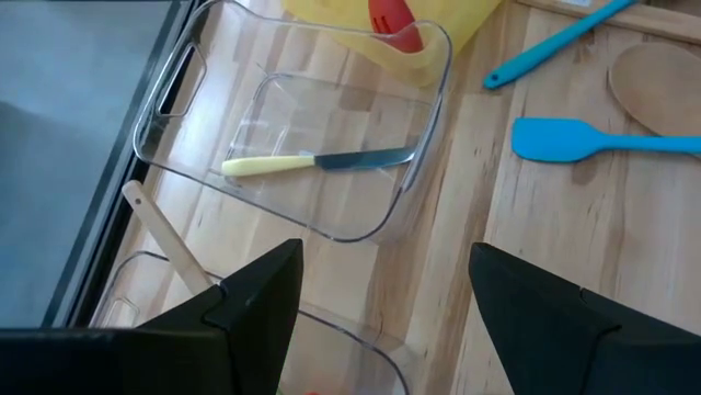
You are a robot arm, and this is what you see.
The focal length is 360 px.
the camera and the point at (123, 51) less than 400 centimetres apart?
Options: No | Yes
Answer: Yes
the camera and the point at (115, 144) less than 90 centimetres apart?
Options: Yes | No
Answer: No
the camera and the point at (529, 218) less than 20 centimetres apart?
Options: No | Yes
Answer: No
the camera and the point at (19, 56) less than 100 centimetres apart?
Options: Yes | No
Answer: No
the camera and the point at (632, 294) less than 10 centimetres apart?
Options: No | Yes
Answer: No
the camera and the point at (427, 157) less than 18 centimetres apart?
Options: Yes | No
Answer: No
